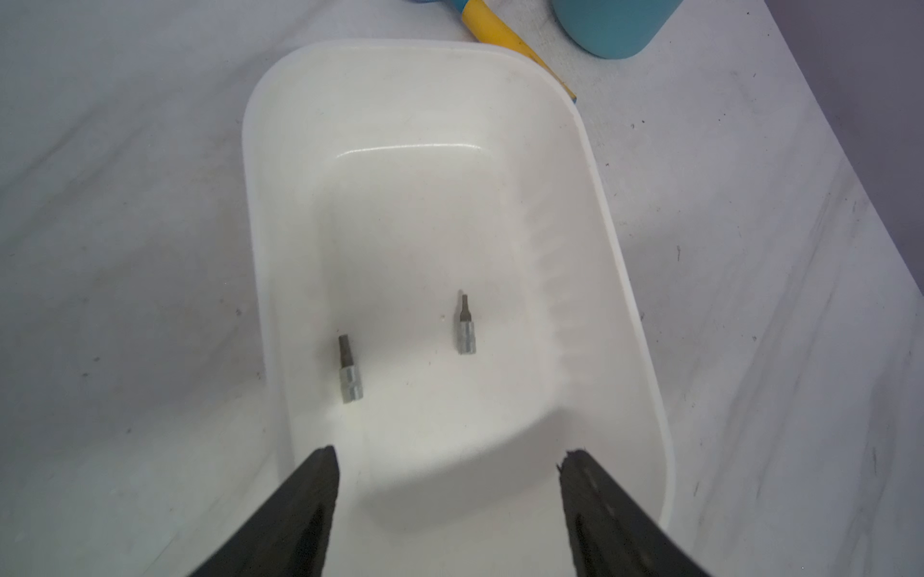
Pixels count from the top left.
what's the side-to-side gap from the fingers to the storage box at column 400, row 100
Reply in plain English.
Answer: The sideways correction needed to align the end effector with the storage box at column 400, row 100 is 3.1 cm to the left.
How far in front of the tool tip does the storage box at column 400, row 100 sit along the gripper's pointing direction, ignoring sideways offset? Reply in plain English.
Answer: Along the tool axis, the storage box at column 400, row 100 sits beyond the tool tip by 14.6 cm.
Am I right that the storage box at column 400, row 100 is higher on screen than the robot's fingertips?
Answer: Yes.
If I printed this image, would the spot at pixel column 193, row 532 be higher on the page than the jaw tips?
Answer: No.
